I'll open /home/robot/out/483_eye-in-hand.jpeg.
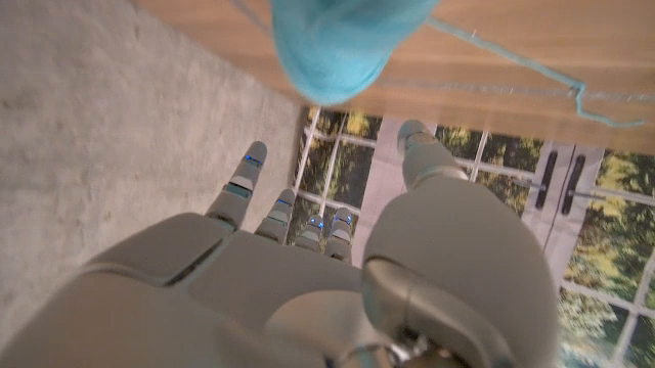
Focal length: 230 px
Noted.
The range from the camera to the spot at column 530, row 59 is 27 cm.
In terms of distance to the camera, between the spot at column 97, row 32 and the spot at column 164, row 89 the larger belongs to the spot at column 164, row 89.
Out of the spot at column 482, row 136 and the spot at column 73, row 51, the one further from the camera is the spot at column 482, row 136.
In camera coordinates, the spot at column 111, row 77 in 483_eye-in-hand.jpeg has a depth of 38 cm.
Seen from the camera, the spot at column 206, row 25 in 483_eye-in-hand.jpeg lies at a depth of 39 cm.
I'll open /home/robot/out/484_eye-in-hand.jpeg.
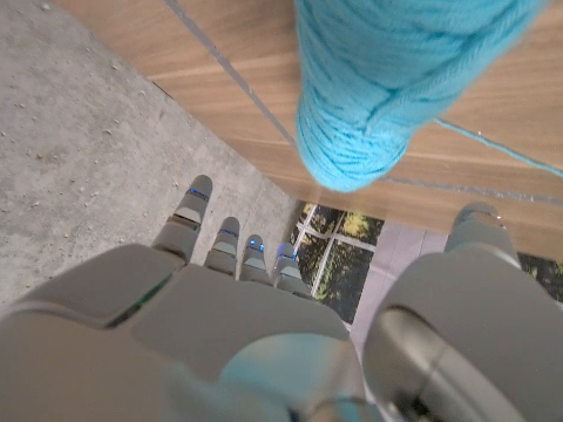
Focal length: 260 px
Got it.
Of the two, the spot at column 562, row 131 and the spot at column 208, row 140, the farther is the spot at column 208, row 140.
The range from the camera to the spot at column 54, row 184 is 43 cm.
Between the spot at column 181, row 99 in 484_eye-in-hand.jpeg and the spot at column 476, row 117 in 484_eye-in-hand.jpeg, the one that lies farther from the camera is the spot at column 181, row 99 in 484_eye-in-hand.jpeg.
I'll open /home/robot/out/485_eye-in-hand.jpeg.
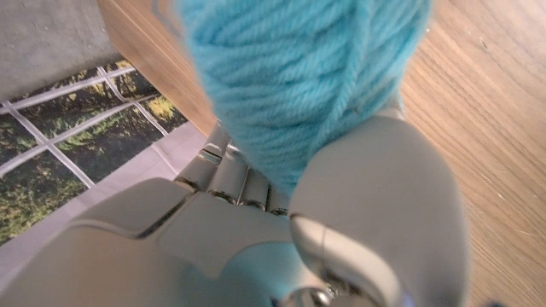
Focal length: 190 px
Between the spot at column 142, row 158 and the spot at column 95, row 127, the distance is 13 cm.
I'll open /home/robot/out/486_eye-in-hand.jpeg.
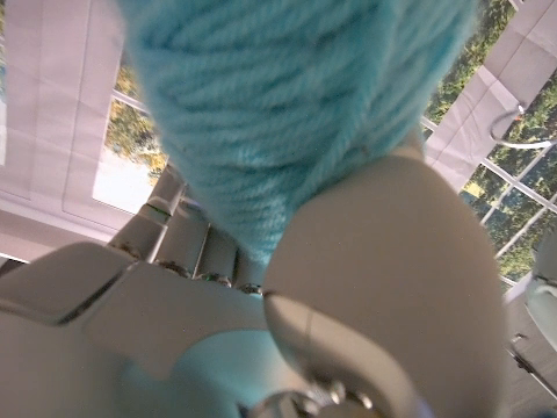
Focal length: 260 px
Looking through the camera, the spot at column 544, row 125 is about 62 cm away.
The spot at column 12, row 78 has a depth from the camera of 36 cm.
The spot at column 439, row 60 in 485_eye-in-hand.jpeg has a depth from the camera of 19 cm.
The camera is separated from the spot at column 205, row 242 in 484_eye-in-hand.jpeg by 66 cm.
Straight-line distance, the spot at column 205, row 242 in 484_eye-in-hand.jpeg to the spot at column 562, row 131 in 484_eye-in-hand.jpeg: 63 cm.
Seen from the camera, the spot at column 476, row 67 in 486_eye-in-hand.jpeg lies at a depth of 52 cm.
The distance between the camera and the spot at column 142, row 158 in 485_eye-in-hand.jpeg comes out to 51 cm.
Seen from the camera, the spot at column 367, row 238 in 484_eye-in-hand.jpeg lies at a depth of 70 cm.
